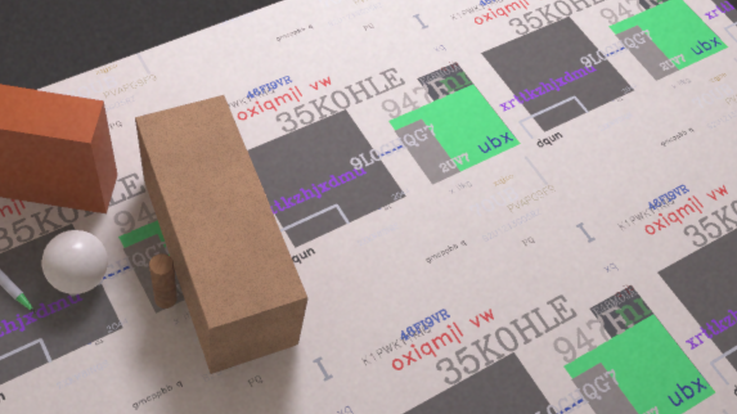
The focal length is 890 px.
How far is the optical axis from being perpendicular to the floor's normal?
59 deg.
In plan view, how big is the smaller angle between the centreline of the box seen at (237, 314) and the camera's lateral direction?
67 deg.
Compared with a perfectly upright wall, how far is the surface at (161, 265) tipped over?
90 deg.
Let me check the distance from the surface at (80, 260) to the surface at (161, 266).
88mm.
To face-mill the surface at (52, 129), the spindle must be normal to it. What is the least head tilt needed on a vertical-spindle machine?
1 deg.
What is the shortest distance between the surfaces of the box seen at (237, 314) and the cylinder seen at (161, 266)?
7mm.
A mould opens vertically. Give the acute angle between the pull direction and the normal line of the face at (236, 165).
0 deg.
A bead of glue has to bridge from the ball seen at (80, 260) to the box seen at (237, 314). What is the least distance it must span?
65mm.
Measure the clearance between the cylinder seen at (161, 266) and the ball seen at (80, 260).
52mm.
